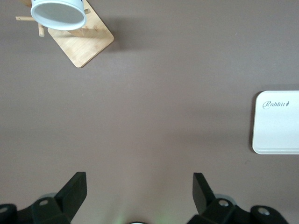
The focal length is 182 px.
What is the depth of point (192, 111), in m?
0.621
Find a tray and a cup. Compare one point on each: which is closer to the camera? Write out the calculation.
Tray: at (278, 122), depth ≈ 61.5 cm
Cup: at (58, 13), depth ≈ 34.8 cm
Comparison: 34.8 < 61.5
Closer to the camera: cup
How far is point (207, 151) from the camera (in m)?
0.642
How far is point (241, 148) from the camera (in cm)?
63.6
